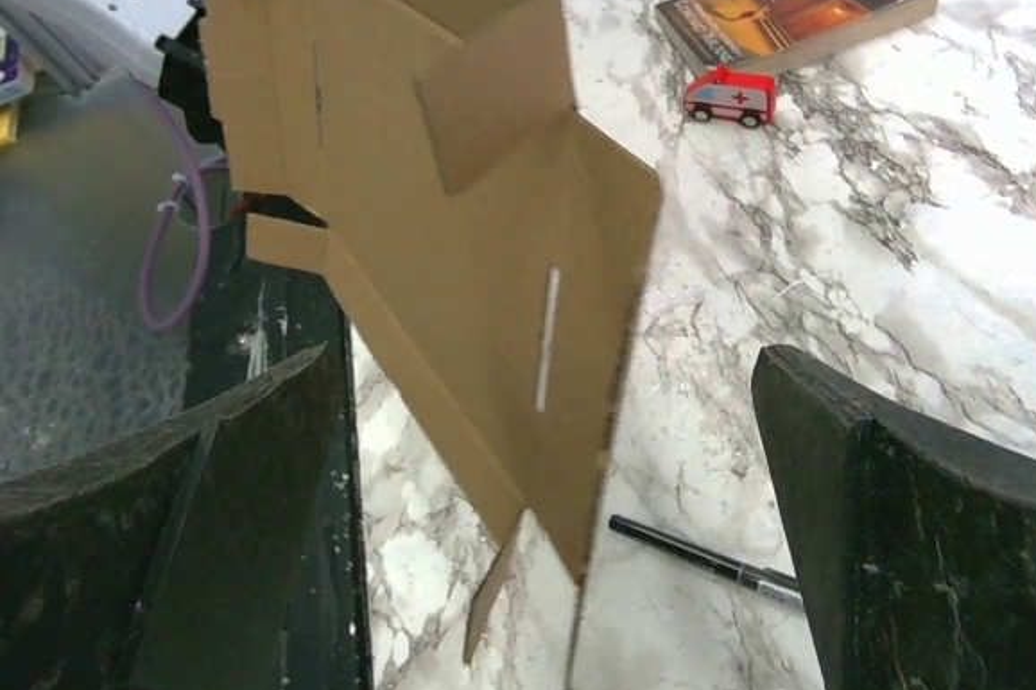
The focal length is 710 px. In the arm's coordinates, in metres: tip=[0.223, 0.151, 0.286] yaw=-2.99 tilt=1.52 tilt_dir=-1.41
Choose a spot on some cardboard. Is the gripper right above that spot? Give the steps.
Cardboard: pixel (384, 27)
Spot straight below the gripper: (570, 412)
Gap right in the picture ≈ -0.051 m
Gap up in the picture ≈ 0.120 m
Picture right, in the arm's axes = (cos(yaw), sin(yaw)) = (cos(-2.99), sin(-2.99)) = (-0.989, -0.151)
Picture up, in the arm's axes = (-sin(yaw), cos(yaw)) = (0.151, -0.989)
Move = gap right × picture right + gap up × picture up = -0.051 × (-0.989, -0.151) + 0.120 × (0.151, -0.989) = (0.069, -0.111) m
Target = tip + move = (0.223, 0.151) + (0.069, -0.111) = (0.292, 0.040) m
Length of the move = √(0.069² + (-0.111)²) = 0.131 m
Lined up (within 0.02 m)? 0.131 ≥ 0.02, so no
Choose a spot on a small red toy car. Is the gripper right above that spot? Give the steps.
Small red toy car: pixel (726, 94)
Spot straight below the gripper: (570, 412)
Gap right in the picture ≈ 0.080 m
Gap up in the picture ≈ 0.350 m
Picture right, in the arm's axes = (cos(yaw), sin(yaw)) = (cos(-2.99), sin(-2.99)) = (-0.989, -0.151)
Picture up, in the arm's axes = (-sin(yaw), cos(yaw)) = (0.151, -0.989)
Move = gap right × picture right + gap up × picture up = 0.080 × (-0.989, -0.151) + 0.350 × (0.151, -0.989) = (-0.026, -0.358) m
Target = tip + move = (0.223, 0.151) + (-0.026, -0.358) = (0.197, -0.207) m
Length of the move = √((-0.026)² + (-0.358)²) = 0.359 m
Lined up (within 0.02 m)? 0.359 ≥ 0.02, so no
